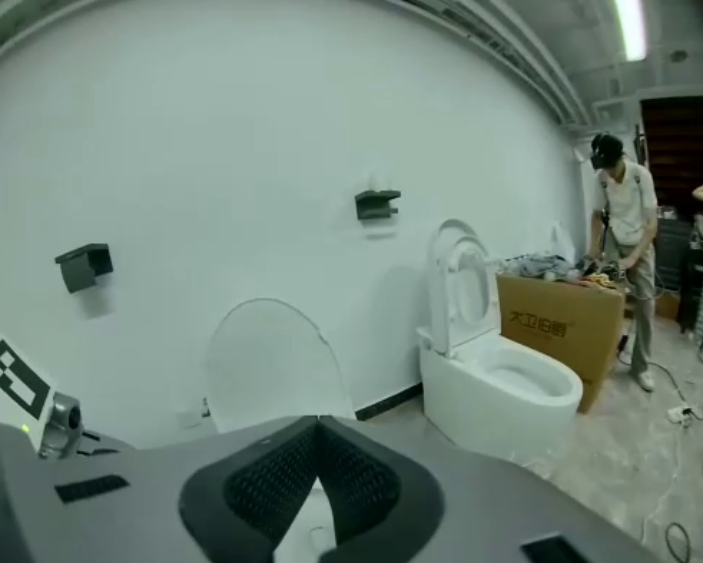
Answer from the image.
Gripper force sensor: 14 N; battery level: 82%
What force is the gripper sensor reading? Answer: The gripper force sensor reads 14 N.
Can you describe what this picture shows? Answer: A gripper points toward white toilets with their lids up along a pale wall, while a person in a dark cap stands by a cardboard box on the right.
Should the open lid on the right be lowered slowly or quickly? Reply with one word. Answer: Slowly
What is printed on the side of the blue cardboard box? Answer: The box is brown rather than blue, and it has Chinese characters printed on it.
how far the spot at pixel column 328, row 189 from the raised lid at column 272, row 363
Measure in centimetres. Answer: 66.5
